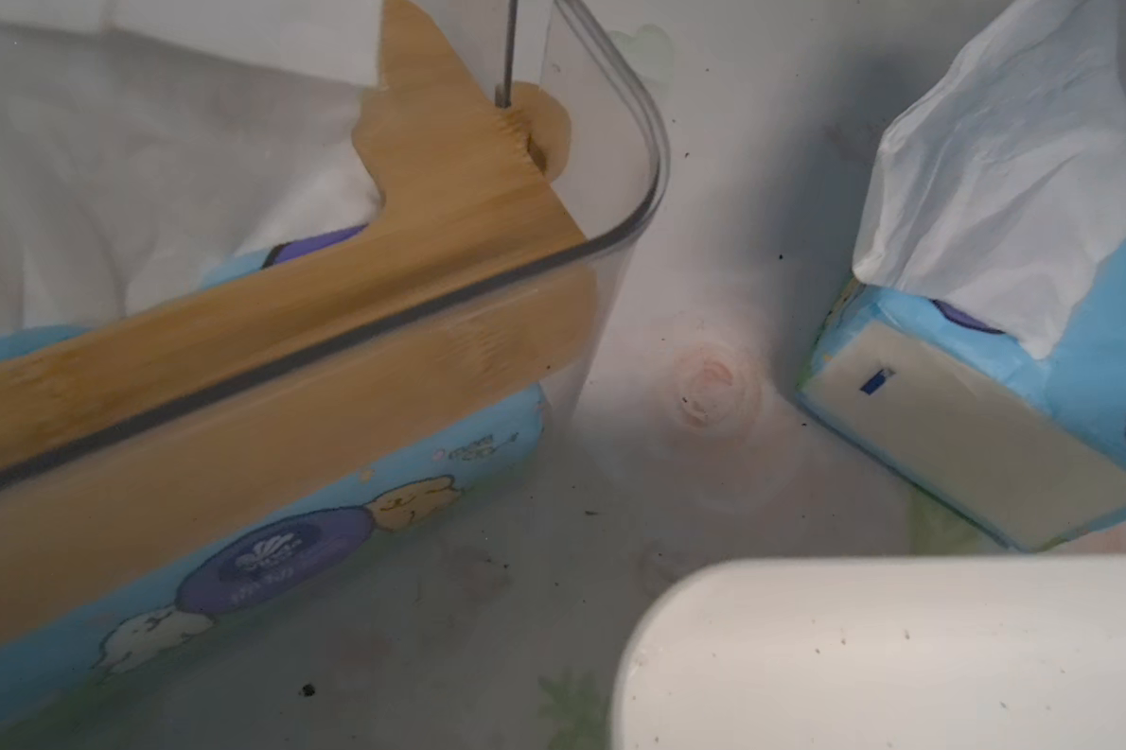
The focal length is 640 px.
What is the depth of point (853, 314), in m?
0.187
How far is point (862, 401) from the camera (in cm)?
20.7
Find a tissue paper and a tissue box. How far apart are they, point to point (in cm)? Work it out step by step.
Tissue paper: at (1012, 178), depth ≈ 17.8 cm
Tissue box: at (1037, 445), depth ≈ 18.6 cm
Gap across the image ≈ 7.1 cm
Depth gap = 18.6 − 17.8 = 0.8 cm
Straight-line distance = √(gap across the image² + depth gap²) = √(7.1² + 0.8²) = 7.1 cm
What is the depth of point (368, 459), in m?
0.120
